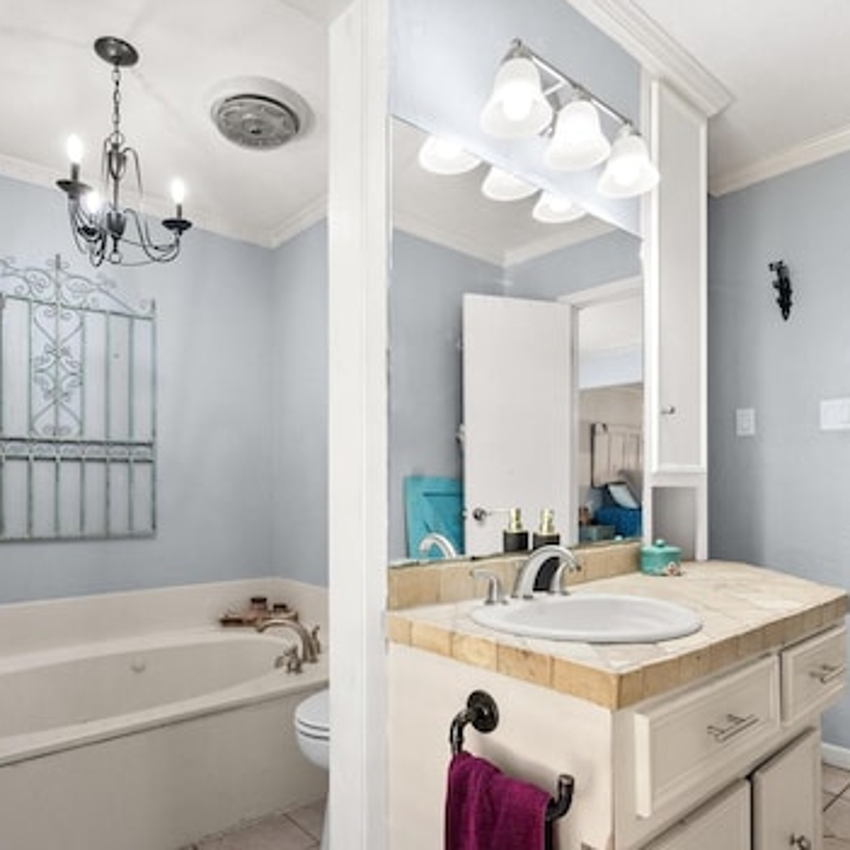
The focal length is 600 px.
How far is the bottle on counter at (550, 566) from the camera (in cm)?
164.8
